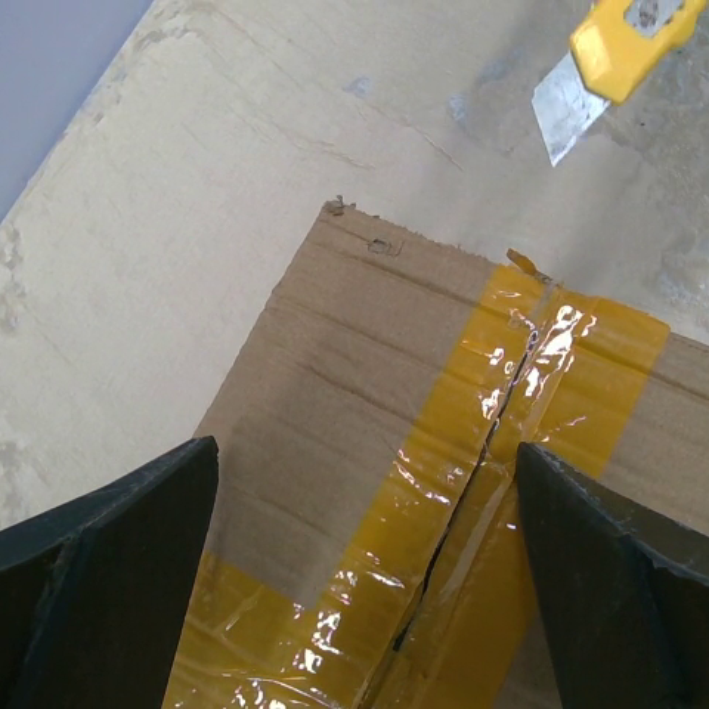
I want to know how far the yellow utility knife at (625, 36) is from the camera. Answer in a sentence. From where the picture was taken, the yellow utility knife at (625, 36) is about 14.6 centimeters away.
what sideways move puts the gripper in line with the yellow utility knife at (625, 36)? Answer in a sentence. The off-center distance of the yellow utility knife at (625, 36) from the gripper centerline is 6.8 centimeters right.
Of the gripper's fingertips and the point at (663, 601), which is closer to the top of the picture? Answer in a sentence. The gripper's fingertips are closer to the top edge than the point at (663, 601).
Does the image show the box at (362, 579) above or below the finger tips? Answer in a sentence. The box at (362, 579) appears below the finger tips in the image.
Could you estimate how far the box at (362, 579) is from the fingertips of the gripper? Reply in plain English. Straight-line range from the fingertips to the box at (362, 579): 3.2 centimeters.
